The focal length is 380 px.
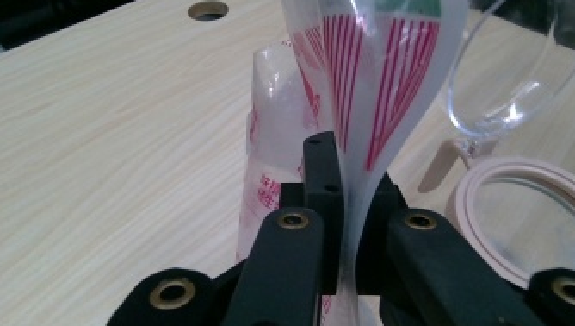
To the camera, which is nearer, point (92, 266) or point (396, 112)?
point (396, 112)

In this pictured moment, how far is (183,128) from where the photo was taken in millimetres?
340

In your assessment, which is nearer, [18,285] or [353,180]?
[353,180]

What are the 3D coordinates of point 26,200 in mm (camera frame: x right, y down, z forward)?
(-197, 29, 294)

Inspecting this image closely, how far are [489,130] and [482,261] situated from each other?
141 millimetres

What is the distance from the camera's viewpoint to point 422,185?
25.9 cm

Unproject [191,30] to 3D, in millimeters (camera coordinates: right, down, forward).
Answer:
(-109, -153, 438)

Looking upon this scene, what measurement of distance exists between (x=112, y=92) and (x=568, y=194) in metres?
0.38

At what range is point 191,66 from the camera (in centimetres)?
39.5

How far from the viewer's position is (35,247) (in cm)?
26.9

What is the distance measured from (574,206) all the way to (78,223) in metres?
0.32

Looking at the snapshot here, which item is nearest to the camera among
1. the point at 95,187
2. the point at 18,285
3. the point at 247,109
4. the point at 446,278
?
the point at 446,278

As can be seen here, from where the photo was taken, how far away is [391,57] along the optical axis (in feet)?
0.25

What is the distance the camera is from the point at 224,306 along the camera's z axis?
65mm

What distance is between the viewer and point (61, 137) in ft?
1.10

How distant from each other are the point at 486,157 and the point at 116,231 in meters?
0.25

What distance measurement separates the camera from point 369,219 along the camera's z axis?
0.08 meters

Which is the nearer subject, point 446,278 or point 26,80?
point 446,278

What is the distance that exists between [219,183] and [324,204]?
0.736ft

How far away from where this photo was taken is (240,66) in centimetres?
39.5

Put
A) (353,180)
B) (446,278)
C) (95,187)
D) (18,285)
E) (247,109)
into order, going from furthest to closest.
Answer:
(247,109), (95,187), (18,285), (353,180), (446,278)

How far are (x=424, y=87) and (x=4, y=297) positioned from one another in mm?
289

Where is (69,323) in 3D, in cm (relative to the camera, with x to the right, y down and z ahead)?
(-13.4, 9.9, 23.6)
